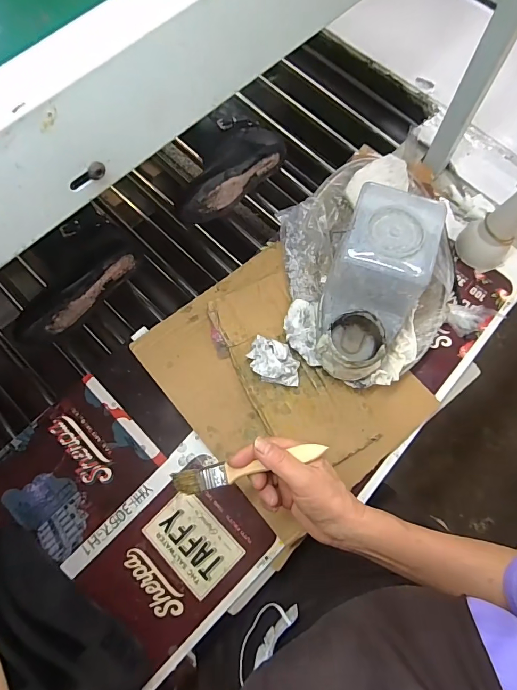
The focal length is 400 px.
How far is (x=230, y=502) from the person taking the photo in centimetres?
47.0

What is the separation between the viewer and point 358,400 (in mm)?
493

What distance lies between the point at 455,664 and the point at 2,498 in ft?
1.690

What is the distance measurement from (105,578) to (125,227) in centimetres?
49.5

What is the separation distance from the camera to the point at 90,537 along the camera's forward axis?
47.7cm

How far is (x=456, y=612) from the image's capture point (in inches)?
9.81

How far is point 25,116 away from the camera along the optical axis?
0.794 ft

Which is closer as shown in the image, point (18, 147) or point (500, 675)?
point (500, 675)

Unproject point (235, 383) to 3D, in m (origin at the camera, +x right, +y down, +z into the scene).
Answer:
(-0.029, 0.051, 0.511)

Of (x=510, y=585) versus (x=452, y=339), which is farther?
(x=452, y=339)

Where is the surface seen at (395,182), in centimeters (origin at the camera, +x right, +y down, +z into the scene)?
(19.4, -22.7, 56.6)

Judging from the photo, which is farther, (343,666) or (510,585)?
(510,585)

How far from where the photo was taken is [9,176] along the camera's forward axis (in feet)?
0.846

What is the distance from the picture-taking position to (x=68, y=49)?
0.251 meters

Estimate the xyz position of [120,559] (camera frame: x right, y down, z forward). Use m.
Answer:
(-0.162, 0.255, 0.465)

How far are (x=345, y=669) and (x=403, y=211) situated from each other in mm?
418

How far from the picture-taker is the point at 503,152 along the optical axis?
649 millimetres

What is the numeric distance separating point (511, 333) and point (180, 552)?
136.0 cm

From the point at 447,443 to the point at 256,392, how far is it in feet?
3.298

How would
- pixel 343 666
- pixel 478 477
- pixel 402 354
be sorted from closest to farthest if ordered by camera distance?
pixel 343 666 < pixel 402 354 < pixel 478 477

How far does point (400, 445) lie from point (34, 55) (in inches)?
19.33

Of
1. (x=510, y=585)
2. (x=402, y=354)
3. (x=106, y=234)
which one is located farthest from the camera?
(x=106, y=234)

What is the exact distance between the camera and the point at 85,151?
0.935 ft
